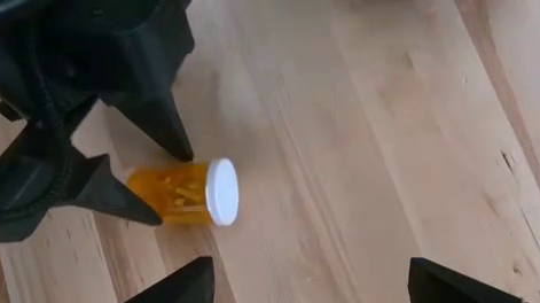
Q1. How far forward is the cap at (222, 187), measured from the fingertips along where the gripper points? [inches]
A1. 5.6

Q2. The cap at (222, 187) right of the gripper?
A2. no

